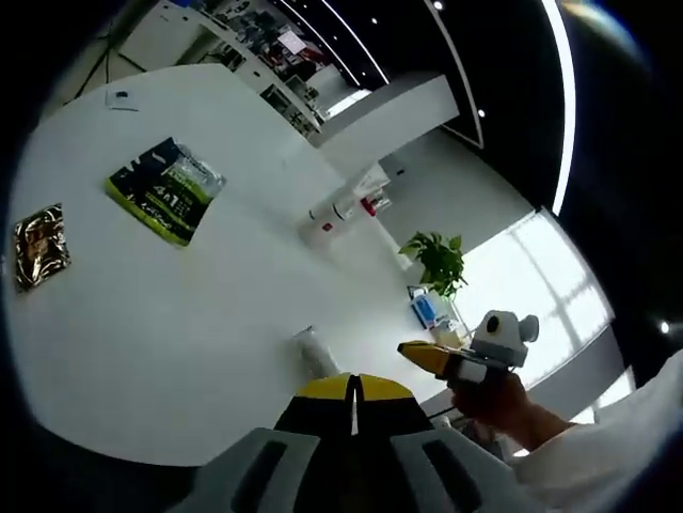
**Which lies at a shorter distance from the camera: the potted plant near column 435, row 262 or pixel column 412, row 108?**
potted plant near column 435, row 262

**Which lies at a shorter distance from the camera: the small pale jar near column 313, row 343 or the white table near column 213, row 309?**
white table

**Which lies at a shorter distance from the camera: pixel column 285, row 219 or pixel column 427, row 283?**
pixel column 285, row 219

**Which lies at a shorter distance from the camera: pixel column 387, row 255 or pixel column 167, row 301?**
pixel column 167, row 301

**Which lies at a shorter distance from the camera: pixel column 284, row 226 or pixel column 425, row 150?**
pixel column 284, row 226

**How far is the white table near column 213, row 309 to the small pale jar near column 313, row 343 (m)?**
0.121

